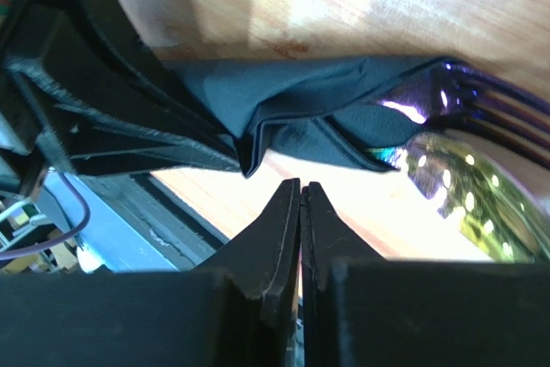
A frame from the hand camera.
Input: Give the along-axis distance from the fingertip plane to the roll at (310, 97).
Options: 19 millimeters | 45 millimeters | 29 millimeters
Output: 29 millimeters
